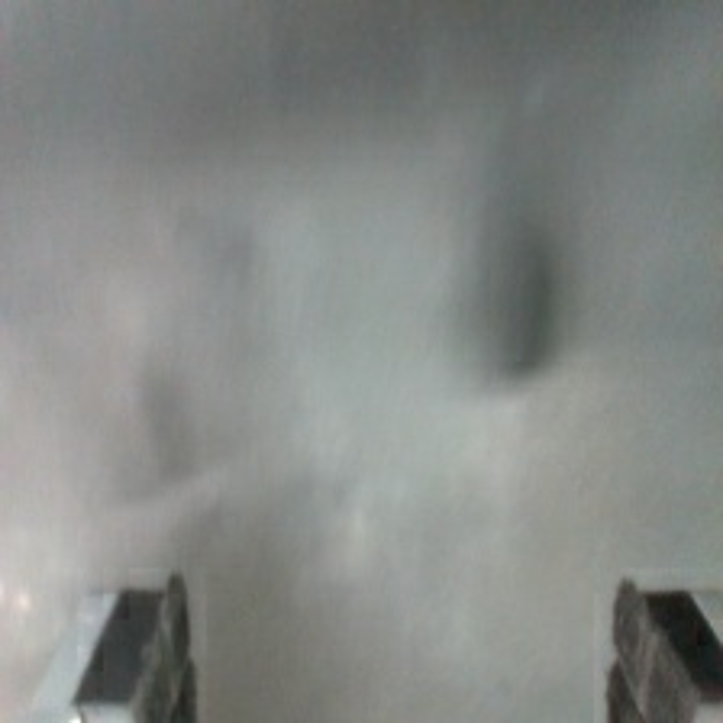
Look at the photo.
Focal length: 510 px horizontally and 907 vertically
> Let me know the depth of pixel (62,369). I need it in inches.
Pixel (62,369) has a depth from the camera of 3.3 in.
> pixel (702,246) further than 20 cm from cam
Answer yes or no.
no
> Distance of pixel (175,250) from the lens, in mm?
Pixel (175,250) appears at a camera distance of 81 mm.
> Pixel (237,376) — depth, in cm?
Pixel (237,376) lies at roughly 8.9 cm from the camera.
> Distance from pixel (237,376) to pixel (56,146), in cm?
The straight-line distance between pixel (56,146) and pixel (237,376) is 3.3 cm.
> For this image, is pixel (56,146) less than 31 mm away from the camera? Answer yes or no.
no
